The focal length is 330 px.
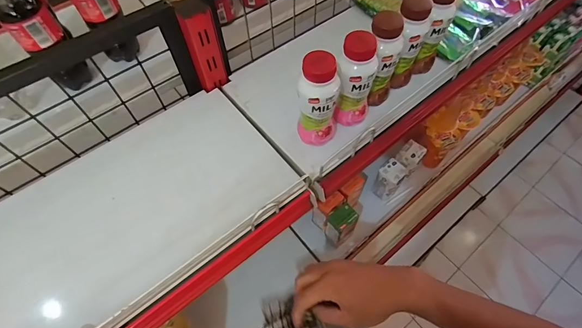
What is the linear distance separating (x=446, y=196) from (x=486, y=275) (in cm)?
47.5

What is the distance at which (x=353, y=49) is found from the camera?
39.6 centimetres

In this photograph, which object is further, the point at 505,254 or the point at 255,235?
the point at 505,254

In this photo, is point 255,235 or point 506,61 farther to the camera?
point 506,61

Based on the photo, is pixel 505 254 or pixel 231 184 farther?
pixel 505 254

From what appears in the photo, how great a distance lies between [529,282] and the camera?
1387 millimetres

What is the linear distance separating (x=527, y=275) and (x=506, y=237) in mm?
163

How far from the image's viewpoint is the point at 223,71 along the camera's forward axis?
0.537 meters

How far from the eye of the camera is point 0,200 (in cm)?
48.1

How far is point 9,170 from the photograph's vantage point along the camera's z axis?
474 millimetres

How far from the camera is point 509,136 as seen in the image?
1.202 meters

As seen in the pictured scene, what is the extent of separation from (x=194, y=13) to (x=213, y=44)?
5.8cm

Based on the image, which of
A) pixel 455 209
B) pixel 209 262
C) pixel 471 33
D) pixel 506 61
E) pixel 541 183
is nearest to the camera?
pixel 209 262

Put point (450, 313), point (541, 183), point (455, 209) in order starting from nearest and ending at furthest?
point (450, 313), point (455, 209), point (541, 183)

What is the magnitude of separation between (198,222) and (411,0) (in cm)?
40.7

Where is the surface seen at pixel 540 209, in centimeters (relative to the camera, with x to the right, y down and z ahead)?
(114.8, 21.0, 153.3)

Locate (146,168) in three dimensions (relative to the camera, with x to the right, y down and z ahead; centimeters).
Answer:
(-20.7, 0.7, 47.6)

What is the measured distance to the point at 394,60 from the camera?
437mm

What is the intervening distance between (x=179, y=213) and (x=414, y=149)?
19.39 inches

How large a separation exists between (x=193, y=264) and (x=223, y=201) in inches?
3.92

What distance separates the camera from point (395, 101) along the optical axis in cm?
54.1

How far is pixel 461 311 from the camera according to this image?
368mm

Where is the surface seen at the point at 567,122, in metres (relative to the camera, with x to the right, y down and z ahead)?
(1.494, -0.223, 1.786)
